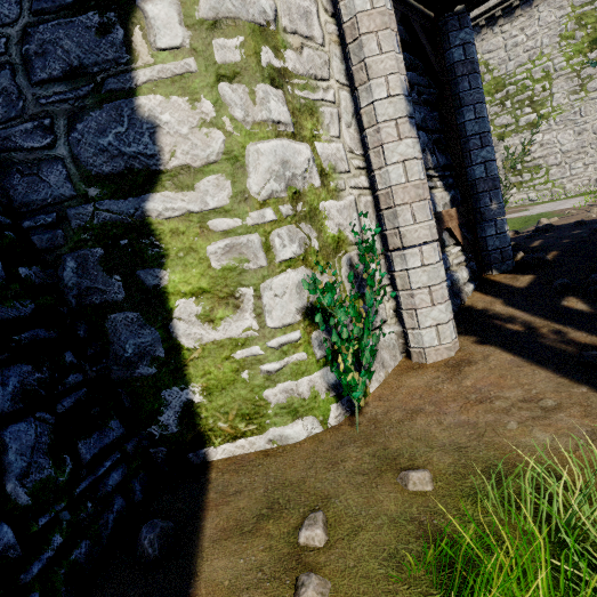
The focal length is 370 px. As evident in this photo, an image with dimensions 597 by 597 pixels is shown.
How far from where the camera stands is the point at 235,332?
11.6 feet

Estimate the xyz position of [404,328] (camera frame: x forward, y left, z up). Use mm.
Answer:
(4733, -1324, -364)

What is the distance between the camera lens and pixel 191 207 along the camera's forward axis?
3352 mm

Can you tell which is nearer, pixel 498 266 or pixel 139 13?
pixel 139 13

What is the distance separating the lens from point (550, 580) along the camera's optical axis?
69.9 inches

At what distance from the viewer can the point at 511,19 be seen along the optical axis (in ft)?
79.8

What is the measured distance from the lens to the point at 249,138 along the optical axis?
3.40m

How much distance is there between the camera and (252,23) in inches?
134

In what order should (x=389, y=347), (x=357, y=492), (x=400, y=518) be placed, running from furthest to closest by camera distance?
(x=389, y=347) > (x=357, y=492) > (x=400, y=518)

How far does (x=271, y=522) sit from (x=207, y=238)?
2.39m

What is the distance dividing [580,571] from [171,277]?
133 inches

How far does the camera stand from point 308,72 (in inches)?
156

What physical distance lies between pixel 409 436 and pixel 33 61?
4837mm

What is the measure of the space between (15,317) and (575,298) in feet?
21.1

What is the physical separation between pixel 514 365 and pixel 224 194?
3.50m

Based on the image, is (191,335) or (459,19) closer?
(191,335)

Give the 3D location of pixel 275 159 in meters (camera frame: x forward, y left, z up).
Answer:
(3.51, 0.23, 1.36)

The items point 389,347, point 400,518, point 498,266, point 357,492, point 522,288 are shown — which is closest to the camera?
point 400,518

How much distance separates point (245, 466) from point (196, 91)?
3.49 meters

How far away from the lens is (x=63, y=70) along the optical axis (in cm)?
314

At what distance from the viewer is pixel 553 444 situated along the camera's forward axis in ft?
9.52

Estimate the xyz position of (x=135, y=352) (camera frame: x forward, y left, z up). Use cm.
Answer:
(350, 161, -52)
